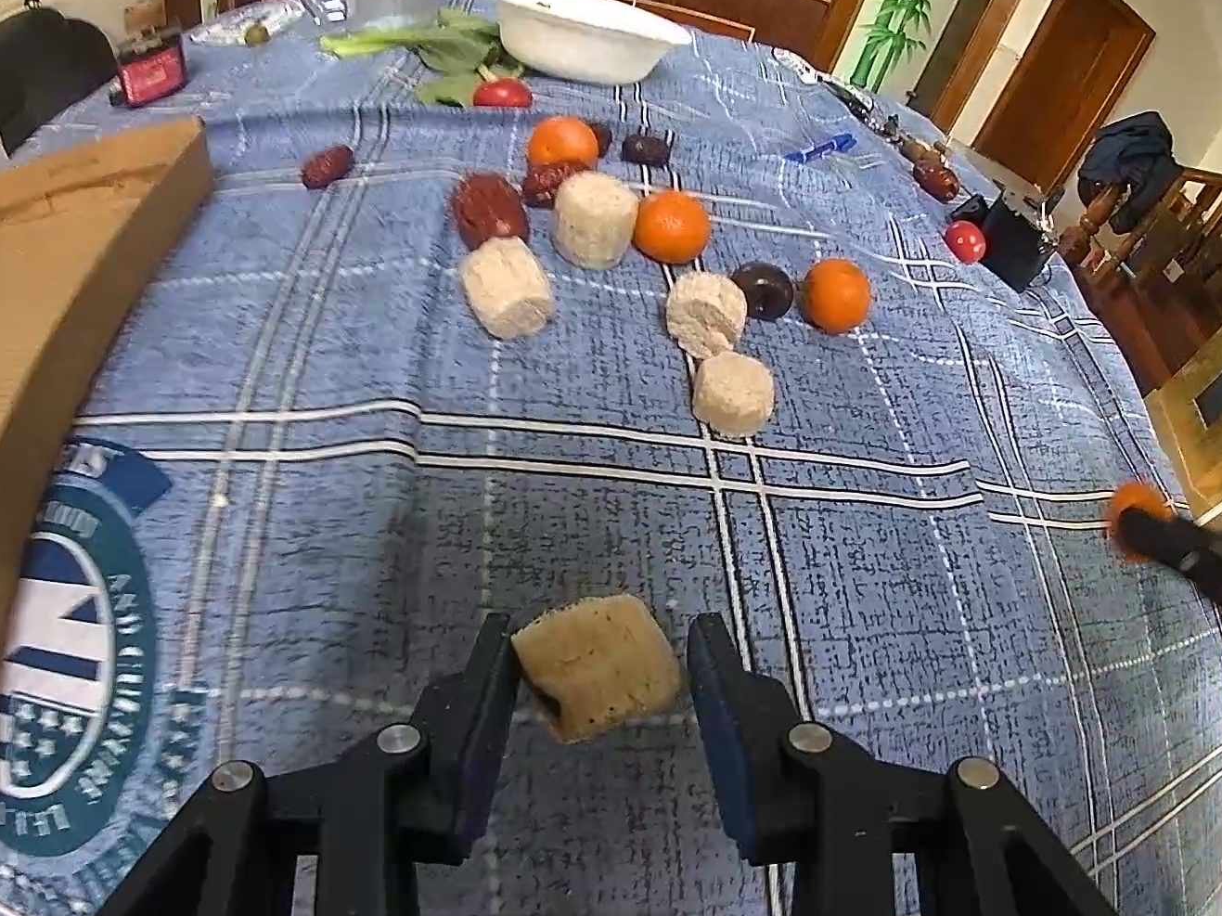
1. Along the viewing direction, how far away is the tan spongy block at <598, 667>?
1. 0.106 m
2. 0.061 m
1. 0.106 m
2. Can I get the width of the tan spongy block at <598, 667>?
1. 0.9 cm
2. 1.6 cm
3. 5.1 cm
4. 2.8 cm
4. 2.8 cm
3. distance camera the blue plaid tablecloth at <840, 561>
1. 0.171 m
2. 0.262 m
1. 0.171 m
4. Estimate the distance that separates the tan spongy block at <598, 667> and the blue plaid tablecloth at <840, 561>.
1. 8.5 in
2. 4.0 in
2. 4.0 in
